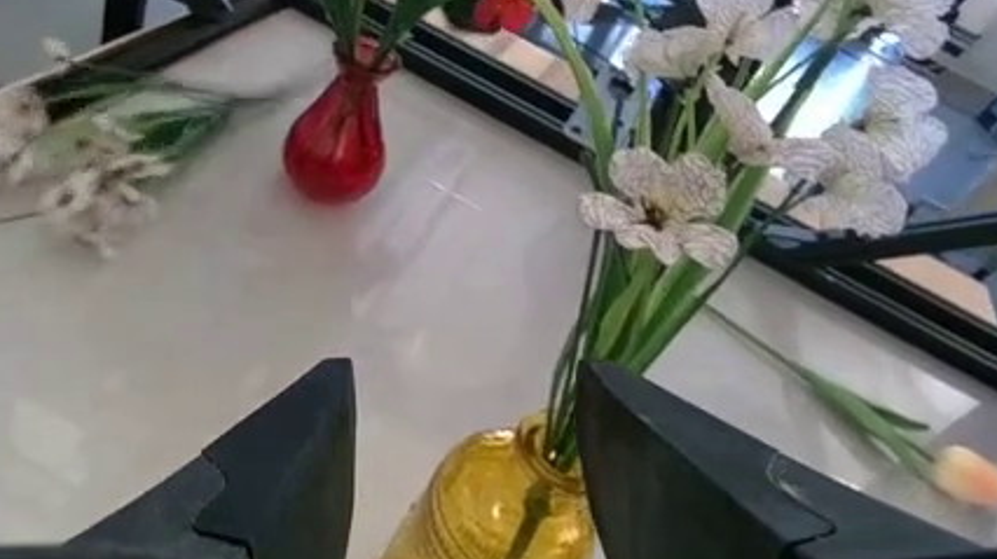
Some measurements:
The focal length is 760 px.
[request] Suppose we store range-from-camera for the yellow vase at pixel 494,539 and the red vase at pixel 333,141. Which gets the maximum of the two ranges, the yellow vase at pixel 494,539 or the red vase at pixel 333,141?
[reply] The red vase.
[request] To open up the sideways distance to the red vase at pixel 333,141, should the arm shift left or right as seen by the wrist camera?
[reply] Right.
[request] From the camera's view, is the claim 'the yellow vase at pixel 494,539 is not left of the red vase at pixel 333,141' mistaken?
[reply] No.
